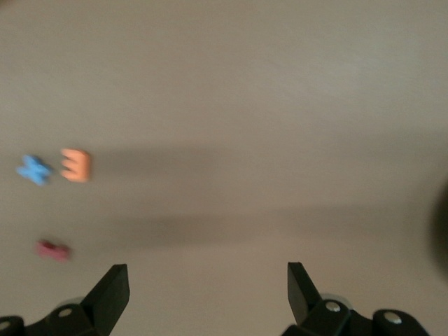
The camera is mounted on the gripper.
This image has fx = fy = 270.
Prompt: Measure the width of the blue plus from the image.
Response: Approximately 3.0 cm.

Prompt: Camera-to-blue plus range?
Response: The camera is 28.9 cm from the blue plus.

